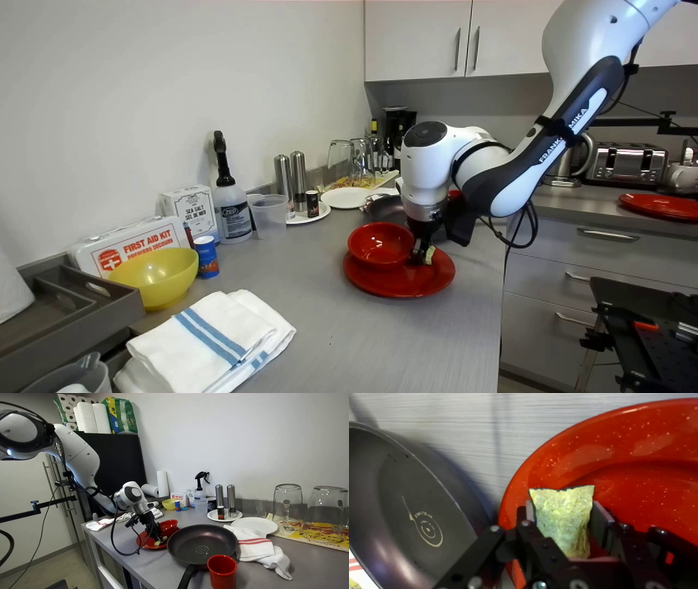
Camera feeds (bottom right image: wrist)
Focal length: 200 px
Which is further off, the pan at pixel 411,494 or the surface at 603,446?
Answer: The pan at pixel 411,494.
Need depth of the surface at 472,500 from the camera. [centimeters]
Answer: 21.0 centimeters.
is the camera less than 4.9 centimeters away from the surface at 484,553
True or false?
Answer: False.
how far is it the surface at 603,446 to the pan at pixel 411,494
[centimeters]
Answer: 26.8 centimeters.
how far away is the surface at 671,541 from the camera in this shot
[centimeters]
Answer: 10.9 centimeters.
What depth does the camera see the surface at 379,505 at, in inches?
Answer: 13.0 inches.
